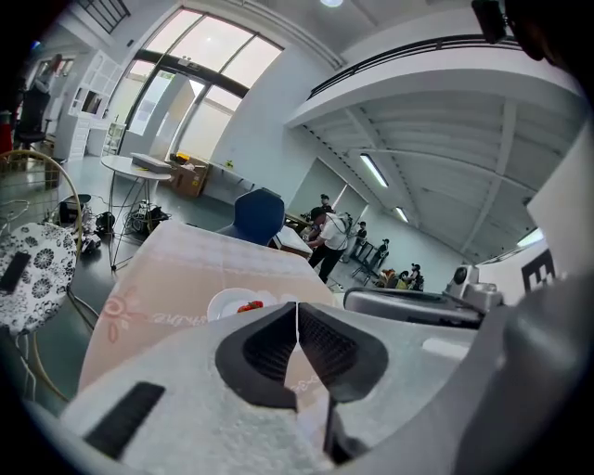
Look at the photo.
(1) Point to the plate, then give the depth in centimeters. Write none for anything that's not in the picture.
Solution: column 226, row 302, 27 centimetres
